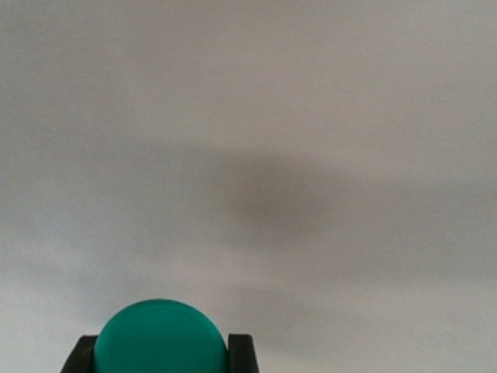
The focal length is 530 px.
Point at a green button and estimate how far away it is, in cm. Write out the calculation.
Pixel: (160, 350)
Opposite edges: (96, 369), (226, 369)
Size in pixels = 226 - 96 = 130 px
Real size: about 3.3 cm
Distance = focal length * real size / size in pixels = 530 * 3.3 / 130 = 13.5 cm
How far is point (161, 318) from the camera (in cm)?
14.4
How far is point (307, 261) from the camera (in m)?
0.198
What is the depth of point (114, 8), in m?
0.149
